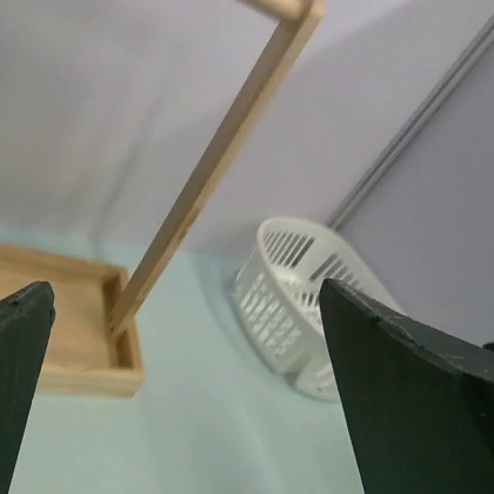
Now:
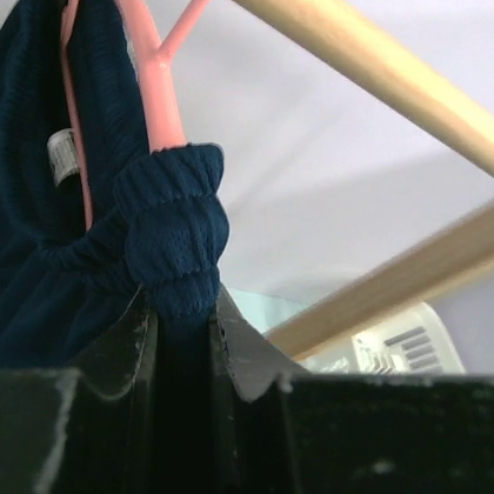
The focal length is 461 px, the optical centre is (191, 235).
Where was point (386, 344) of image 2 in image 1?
[311, 279]
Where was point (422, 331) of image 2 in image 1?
[336, 256]
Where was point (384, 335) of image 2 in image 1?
[307, 271]
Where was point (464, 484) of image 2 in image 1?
on the gripper
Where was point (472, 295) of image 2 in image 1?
[366, 213]
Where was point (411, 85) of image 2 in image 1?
out of view
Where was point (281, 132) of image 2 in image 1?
[146, 71]
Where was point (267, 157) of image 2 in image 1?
[142, 97]
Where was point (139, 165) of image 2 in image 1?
out of view
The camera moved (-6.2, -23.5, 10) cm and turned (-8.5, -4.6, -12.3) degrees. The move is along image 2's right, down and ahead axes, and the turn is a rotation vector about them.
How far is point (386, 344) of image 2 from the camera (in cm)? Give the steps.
Match in image 1: (311, 279)
Lens distortion: small
Without the rotation = (311, 279) rotated by (8.5, 4.6, 12.3) degrees = (345, 240)
Disparity in y = 240 − 344 = -104 px
Pixels from centre = 240 − 235 = 5 px
Depth = (focal length × move down − pixels from centre × move ahead) / disparity = (461 × (-23.5) − 5 × 10) / (-104) = (-10833.5 − 50) / (-104) = -10883.5 / (-104) = 104.6 cm
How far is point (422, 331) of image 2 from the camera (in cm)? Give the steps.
Match in image 1: (336, 256)
Lens distortion: small
Without the rotation = (336, 256) rotated by (8.5, 4.6, 12.3) degrees = (377, 223)
Disparity in y = 223 − 331 = -108 px
Pixels from centre = 223 − 235 = -12 px
Depth = (focal length × move down − pixels from centre × move ahead) / disparity = (461 × (-23.5) − (-12) × 10) / (-108) = (-10833.5 − (-120)) / (-108) = -10713.5 / (-108) = 99.2 cm
